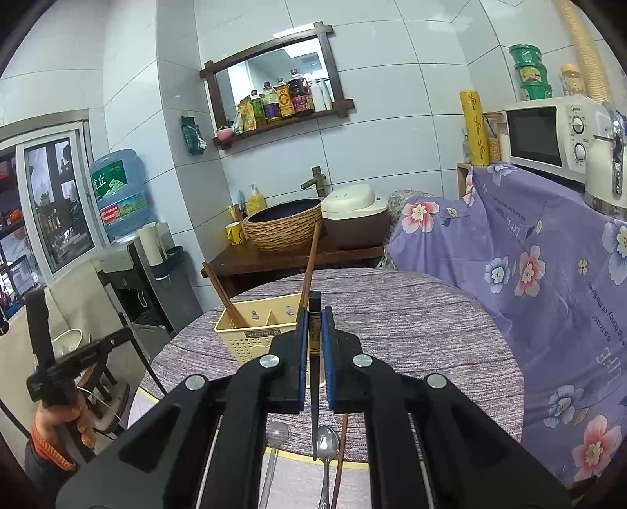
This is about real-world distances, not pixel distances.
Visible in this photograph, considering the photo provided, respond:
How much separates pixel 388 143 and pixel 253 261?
2.873 ft

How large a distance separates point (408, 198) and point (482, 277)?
0.44m

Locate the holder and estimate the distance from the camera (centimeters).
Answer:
(250,333), 31.5 centimeters

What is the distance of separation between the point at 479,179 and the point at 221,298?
41.96 inches

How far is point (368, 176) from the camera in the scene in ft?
3.90

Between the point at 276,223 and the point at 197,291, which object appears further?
the point at 197,291

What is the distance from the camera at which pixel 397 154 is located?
111.1cm

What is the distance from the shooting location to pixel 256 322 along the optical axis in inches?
15.26

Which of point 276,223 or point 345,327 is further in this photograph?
point 276,223

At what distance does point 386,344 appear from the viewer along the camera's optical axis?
0.42 m

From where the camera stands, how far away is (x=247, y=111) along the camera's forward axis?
1050 mm

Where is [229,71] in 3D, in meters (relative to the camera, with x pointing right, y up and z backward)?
(-0.487, 1.059, -1.041)

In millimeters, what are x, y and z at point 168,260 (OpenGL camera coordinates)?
(-628, -34, -906)

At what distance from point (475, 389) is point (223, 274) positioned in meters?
0.99

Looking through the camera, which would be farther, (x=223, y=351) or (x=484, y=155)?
(x=484, y=155)

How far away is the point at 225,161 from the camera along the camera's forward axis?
4.172 ft

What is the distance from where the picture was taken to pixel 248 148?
4.012 feet

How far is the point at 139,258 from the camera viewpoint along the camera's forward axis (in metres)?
0.83

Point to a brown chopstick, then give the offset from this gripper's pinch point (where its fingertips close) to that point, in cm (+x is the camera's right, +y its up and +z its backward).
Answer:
[341,450], offset (3.7, -23.4, -11.6)
